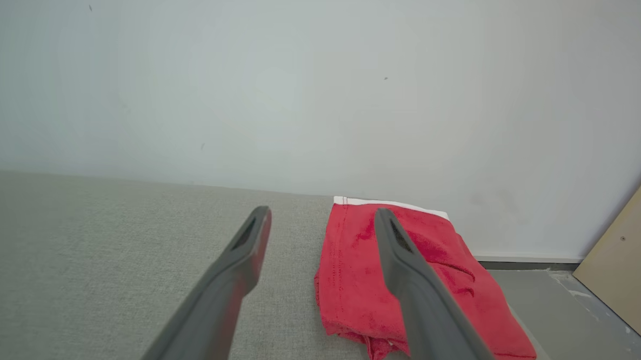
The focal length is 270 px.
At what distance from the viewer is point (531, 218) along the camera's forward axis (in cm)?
76.8

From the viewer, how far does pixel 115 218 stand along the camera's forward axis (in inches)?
12.03

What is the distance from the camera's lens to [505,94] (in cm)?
57.6

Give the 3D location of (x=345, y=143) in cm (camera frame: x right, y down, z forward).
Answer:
(5.6, -8.0, 59.3)

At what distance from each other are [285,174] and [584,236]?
99.5 cm

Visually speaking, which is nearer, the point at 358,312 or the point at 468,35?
the point at 358,312

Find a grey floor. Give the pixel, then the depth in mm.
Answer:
(564, 301), 780 mm

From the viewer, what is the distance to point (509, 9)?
1.622ft

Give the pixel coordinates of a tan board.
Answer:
(639, 253)

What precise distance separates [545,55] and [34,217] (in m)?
0.89

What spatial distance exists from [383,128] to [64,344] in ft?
1.85

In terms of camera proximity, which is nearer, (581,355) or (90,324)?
(90,324)

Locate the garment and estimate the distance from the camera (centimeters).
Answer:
(353, 269), 22.4 centimeters

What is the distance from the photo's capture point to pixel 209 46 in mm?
484

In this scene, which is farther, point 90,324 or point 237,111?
point 237,111

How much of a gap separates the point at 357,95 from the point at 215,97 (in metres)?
0.28

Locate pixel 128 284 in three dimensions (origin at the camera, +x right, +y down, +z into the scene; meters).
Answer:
(-0.168, 0.092, 0.234)

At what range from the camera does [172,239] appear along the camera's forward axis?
0.950 ft

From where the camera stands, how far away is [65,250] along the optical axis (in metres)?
0.25

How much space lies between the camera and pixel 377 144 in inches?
23.65
